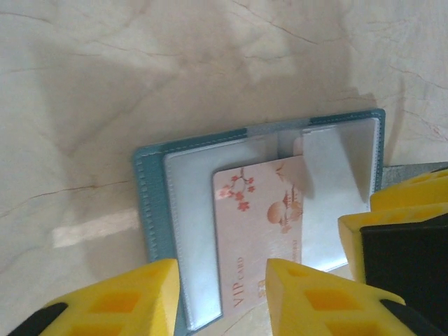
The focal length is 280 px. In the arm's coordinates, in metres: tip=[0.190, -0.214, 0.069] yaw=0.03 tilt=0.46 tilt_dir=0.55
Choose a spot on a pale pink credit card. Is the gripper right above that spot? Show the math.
Pale pink credit card: pixel (259, 231)
Where the gripper would land: (189, 228)
Offset right in the picture ≈ 0.039 m
Offset up in the picture ≈ -0.010 m
Picture right, in the arm's axes = (cos(yaw), sin(yaw)) = (cos(0.03), sin(0.03)) = (1.000, 0.030)
Picture up, in the arm's axes = (-sin(yaw), cos(yaw)) = (-0.030, 1.000)
Move = offset right × picture right + offset up × picture up = 0.039 × (1.000, 0.030) + (-0.010) × (-0.030, 1.000) = (0.039, -0.009) m
New position = tip + move = (0.190, -0.214) + (0.039, -0.009) = (0.229, -0.223) m
Length of the move = √(0.039² + (-0.009)²) = 0.040 m
Lined up (within 0.02 m)? 0.040 ≥ 0.02, so no
